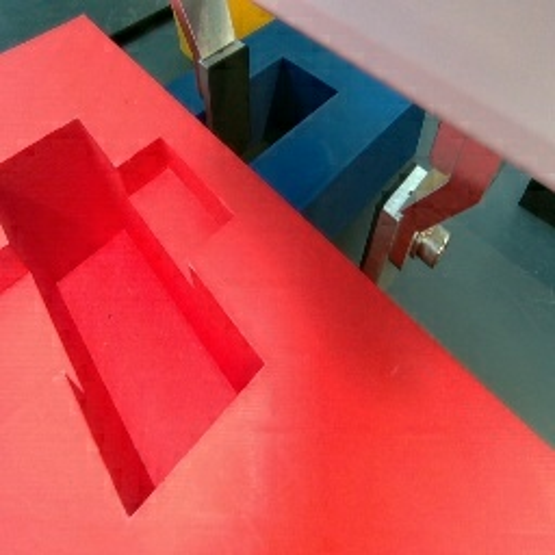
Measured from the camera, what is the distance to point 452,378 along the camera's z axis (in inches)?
2.76

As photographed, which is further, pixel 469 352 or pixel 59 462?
pixel 469 352

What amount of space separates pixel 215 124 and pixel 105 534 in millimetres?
124

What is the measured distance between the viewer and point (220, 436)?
0.221 ft

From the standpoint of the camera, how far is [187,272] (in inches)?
3.92

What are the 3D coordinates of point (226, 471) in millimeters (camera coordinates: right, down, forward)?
(-8, 27, 64)

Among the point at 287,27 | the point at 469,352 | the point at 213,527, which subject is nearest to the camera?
the point at 213,527

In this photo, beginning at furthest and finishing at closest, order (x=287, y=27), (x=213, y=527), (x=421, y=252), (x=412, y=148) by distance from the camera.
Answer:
(x=287, y=27) → (x=412, y=148) → (x=421, y=252) → (x=213, y=527)

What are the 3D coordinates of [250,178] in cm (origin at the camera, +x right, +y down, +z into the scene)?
(-0.6, -2.3, 10.2)

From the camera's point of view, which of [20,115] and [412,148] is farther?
[412,148]

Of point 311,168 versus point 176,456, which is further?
point 311,168

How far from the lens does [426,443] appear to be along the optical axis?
0.211 ft

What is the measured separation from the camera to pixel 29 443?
0.07 metres

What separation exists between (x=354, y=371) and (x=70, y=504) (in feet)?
0.19

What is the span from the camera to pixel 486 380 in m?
0.12

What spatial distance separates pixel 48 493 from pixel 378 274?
96 millimetres

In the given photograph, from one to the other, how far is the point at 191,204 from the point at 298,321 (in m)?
0.05

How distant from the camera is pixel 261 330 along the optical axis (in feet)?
0.26

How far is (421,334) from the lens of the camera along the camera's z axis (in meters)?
0.07

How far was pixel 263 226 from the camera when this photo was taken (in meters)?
0.09

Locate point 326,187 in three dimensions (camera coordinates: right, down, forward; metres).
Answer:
(0.022, -0.028, 0.135)

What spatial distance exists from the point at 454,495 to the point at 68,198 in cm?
14.5

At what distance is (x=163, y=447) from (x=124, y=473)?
0.114 ft
